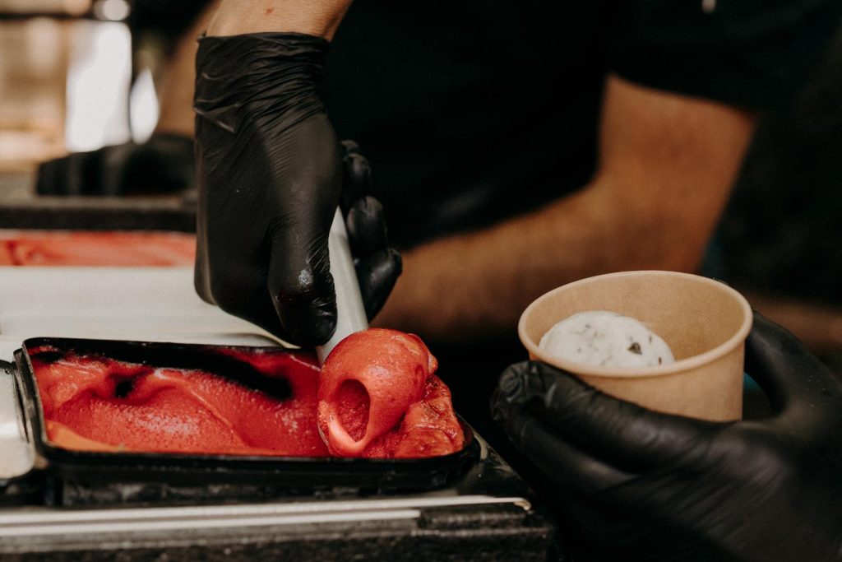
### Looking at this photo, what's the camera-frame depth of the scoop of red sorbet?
That's 18.2 inches.

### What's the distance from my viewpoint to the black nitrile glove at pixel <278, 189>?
Around 22.0 inches.

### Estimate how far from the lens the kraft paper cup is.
18.6 inches or so.

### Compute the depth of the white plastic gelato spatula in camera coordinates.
The white plastic gelato spatula sits about 22.3 inches away.

